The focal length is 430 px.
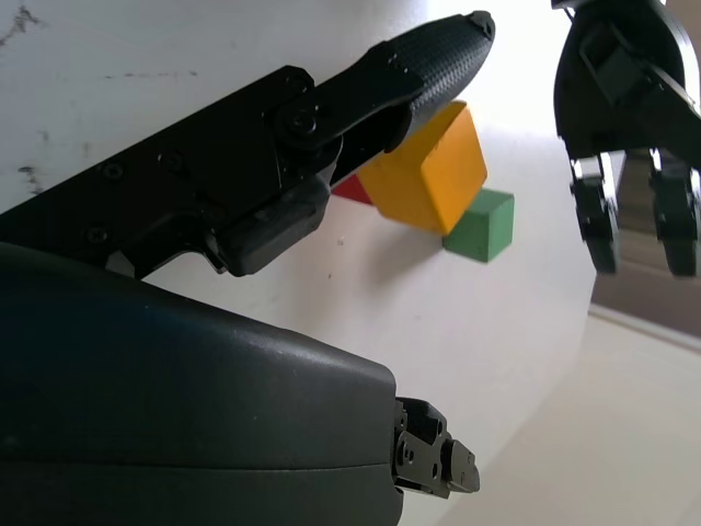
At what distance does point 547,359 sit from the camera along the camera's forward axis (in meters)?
0.72

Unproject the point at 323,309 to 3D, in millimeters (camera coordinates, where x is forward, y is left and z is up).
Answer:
(317, 26, -33)

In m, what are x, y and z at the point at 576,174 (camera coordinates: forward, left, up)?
(0.328, -0.166, 0.069)

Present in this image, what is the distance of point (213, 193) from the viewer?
81 millimetres

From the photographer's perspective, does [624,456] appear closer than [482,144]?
No

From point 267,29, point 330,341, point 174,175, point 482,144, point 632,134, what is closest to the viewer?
point 174,175

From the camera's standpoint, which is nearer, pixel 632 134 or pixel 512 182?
pixel 632 134

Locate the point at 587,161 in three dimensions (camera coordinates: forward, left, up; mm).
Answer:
(329, -176, 79)

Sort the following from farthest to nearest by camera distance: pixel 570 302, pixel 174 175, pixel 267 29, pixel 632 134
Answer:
pixel 570 302
pixel 632 134
pixel 267 29
pixel 174 175

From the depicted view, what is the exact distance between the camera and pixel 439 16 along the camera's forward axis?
309 mm

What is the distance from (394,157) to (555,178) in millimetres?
404

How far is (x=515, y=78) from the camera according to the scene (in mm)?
399

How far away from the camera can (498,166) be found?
424 mm

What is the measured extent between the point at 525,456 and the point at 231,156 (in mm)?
786

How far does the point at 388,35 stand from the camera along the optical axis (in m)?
0.28

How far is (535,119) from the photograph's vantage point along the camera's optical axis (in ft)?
1.48

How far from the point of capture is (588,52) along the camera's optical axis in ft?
0.90

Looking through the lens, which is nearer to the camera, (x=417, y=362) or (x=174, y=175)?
(x=174, y=175)

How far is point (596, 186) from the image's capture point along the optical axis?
0.33m

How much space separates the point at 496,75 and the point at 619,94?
0.14 metres

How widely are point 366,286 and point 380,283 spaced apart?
16mm

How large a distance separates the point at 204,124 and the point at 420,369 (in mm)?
392

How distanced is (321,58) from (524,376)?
1.890 ft
